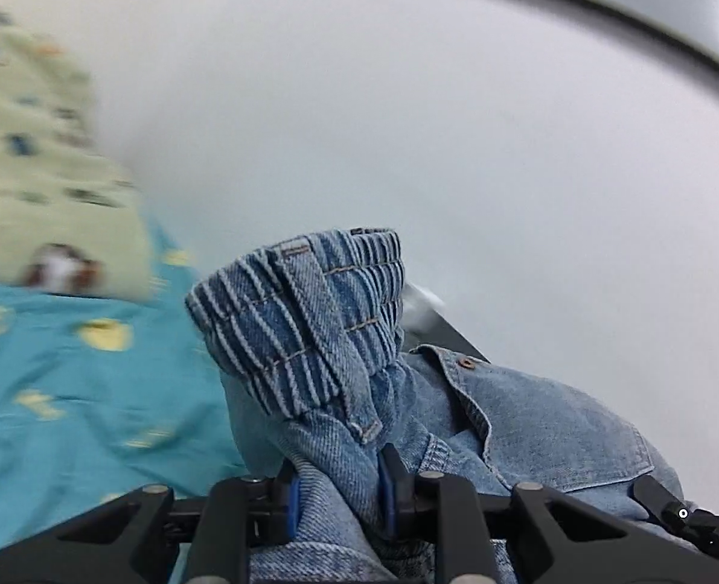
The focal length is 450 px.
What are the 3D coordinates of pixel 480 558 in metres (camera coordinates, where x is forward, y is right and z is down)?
(0.063, 0.021, 0.043)

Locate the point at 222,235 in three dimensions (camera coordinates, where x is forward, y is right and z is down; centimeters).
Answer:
(77.9, -24.5, -10.5)

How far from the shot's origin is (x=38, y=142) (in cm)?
54.9

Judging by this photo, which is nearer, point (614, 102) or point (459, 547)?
point (459, 547)

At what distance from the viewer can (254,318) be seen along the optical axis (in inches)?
4.82

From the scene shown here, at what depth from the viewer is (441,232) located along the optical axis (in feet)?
1.784

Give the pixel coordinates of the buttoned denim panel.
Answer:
(543, 419)

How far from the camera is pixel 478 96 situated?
54.8 centimetres

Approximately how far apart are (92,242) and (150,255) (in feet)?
0.306

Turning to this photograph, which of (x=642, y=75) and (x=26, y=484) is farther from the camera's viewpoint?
(x=642, y=75)

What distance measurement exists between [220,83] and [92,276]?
1.997 feet

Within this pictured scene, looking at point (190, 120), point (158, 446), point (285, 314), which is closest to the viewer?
point (285, 314)

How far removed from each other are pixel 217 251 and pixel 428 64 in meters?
0.478

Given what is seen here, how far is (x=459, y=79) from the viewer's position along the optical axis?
56.8cm

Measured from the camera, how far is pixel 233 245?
75.7 cm

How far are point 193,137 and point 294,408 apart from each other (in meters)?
0.944

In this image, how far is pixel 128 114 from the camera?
3.443 feet

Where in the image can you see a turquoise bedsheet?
(0, 407)

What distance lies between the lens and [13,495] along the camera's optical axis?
24.1 cm
